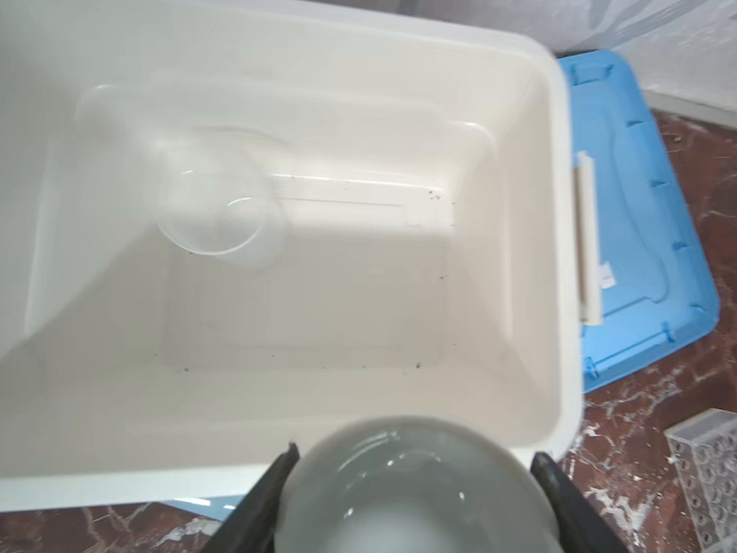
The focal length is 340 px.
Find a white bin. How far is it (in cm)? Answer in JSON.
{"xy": [135, 367], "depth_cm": 27.6}
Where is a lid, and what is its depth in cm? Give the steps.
Position in the image: (660, 297)
Edges: (630, 68), (652, 362)
Span in pixels = √((652 − 630)² + (362 − 68)²) = 295 px
Physical span ≈ 32.7 cm
Distance from the camera = focal length × physical span ÷ span in pixels = 340 × 32.7 ÷ 295 = 37.7 cm
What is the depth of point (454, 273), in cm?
36.2
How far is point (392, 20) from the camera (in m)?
0.20
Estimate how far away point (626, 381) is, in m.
0.39
